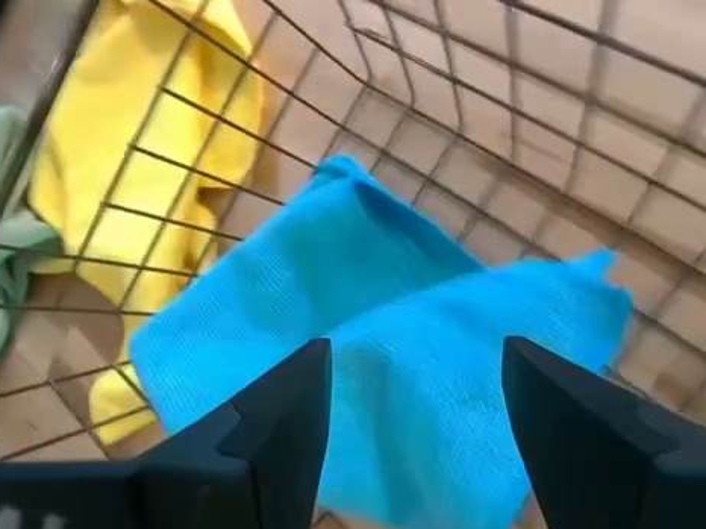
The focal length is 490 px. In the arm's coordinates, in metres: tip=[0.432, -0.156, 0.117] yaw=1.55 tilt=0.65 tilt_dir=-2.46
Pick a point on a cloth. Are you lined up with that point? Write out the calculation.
Cloth: at (109, 90)
Spot straight below the gripper: (518, 345)
Offset right in the image ≈ -0.229 m
Offset up in the image ≈ 0.150 m
Image right, in the arm's axes = (cos(yaw), sin(yaw)) = (cos(1.55), sin(1.55)) = (0.021, 1.000)
Image up, in the arm's axes = (-sin(yaw), cos(yaw)) = (-1.000, 0.021)
Move = offset right × image right + offset up × image up = -0.229 × (0.021, 1.000) + 0.150 × (-1.000, 0.021) = (-0.155, -0.226) m
Target = tip + move = (0.432, -0.156) + (-0.155, -0.226) = (0.277, -0.382) m
Length of the move = √((-0.155)² + (-0.226)²) = 0.274 m
Lined up (within 0.02 m)? 0.274 ≥ 0.02, so no
